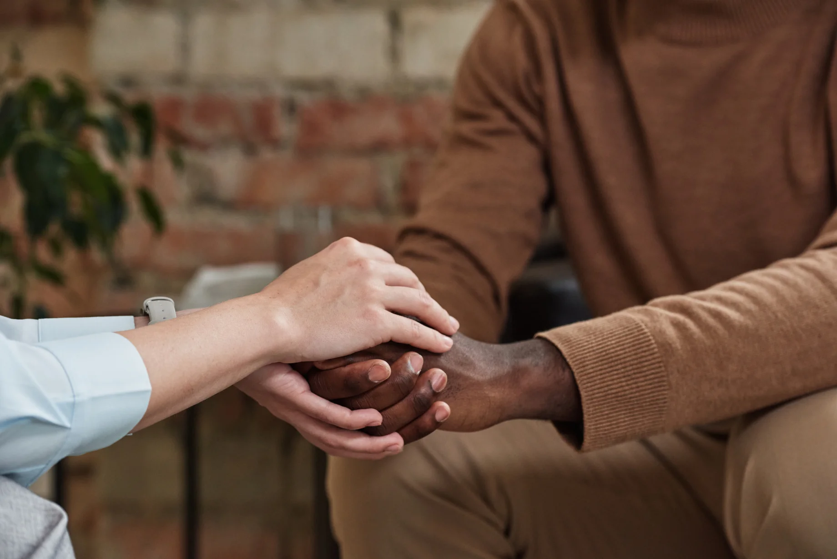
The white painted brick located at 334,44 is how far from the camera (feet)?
6.3
